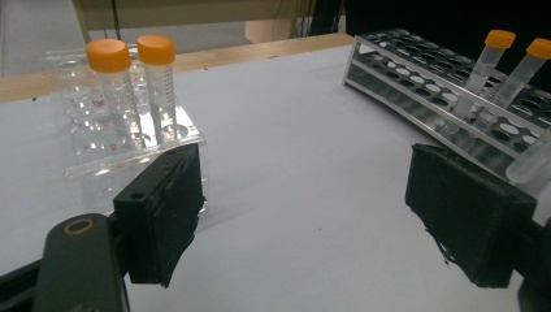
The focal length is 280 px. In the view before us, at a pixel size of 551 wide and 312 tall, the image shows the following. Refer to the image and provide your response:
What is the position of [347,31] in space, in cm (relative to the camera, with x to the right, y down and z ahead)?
(38.3, -65.7, 148.6)

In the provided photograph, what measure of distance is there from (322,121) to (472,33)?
93.3 centimetres

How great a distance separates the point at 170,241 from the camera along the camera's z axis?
0.236 ft

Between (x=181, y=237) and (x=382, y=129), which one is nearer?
(x=181, y=237)

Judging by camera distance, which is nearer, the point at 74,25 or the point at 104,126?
the point at 104,126

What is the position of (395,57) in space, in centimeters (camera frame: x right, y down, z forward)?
(14.6, -11.9, 34.1)

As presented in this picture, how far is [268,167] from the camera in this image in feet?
0.894

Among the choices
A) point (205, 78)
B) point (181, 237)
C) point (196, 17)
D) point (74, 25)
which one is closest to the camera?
point (181, 237)

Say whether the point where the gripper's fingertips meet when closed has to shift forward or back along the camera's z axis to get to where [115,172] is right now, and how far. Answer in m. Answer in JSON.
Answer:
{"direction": "forward", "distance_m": 0.048}

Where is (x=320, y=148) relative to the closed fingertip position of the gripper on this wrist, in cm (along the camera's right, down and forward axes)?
(3.9, -1.0, 19.2)

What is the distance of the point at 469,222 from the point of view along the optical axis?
0.074m

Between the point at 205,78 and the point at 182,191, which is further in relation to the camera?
the point at 205,78

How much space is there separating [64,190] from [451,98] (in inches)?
15.98

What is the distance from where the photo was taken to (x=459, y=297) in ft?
0.658

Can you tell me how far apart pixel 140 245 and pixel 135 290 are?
0.139m

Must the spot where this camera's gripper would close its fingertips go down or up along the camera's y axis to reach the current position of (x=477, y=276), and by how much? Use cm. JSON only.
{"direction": "down", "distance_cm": 2.9}

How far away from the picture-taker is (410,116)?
1.142 feet

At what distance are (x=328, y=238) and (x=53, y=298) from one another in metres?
0.199

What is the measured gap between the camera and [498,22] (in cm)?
87.1

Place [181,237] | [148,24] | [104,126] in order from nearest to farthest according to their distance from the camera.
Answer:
[181,237]
[104,126]
[148,24]

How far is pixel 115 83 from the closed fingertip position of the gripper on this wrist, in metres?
0.119

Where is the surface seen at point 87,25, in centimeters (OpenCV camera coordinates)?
(-82.8, -57.8, 123.5)

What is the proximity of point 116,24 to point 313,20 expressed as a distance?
94.7 cm

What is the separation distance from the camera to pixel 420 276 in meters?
0.208

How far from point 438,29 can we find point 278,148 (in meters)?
1.067

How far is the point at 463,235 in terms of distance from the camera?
0.076m

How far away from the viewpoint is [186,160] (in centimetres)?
8.4
